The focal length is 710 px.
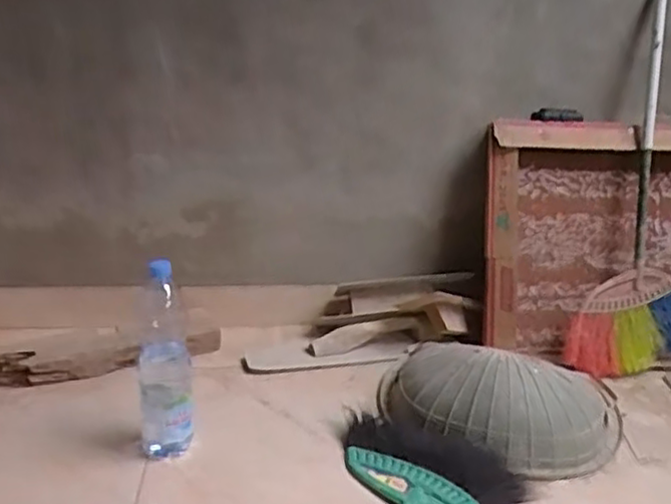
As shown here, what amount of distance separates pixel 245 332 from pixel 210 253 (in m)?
0.196

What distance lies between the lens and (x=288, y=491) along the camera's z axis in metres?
1.122

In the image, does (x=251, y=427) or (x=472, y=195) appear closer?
(x=251, y=427)

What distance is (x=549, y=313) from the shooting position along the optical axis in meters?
1.538

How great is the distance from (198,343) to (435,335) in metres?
0.516

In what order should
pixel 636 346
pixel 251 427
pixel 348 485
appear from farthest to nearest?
pixel 636 346 → pixel 251 427 → pixel 348 485

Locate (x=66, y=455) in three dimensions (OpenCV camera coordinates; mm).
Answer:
(-458, 346, 1202)

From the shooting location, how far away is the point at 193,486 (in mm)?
1131

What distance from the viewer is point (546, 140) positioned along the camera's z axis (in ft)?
5.073

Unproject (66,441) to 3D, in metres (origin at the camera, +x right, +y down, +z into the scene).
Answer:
(-0.471, 0.331, 1.236)

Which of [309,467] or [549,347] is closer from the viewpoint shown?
[309,467]

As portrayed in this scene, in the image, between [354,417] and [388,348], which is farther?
[388,348]

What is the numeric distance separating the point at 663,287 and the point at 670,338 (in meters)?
0.111

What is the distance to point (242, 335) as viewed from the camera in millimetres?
1594

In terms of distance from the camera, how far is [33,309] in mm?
1599

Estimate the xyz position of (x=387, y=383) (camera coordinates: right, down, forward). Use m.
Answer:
(0.100, 0.252, 1.359)

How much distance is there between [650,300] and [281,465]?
0.880 metres

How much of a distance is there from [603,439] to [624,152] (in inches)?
27.36

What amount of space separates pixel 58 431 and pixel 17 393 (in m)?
0.167

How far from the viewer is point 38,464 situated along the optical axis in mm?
1192

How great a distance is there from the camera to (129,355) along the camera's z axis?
1397 mm

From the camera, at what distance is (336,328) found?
1.538m

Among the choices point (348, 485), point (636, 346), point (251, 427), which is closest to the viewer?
point (348, 485)
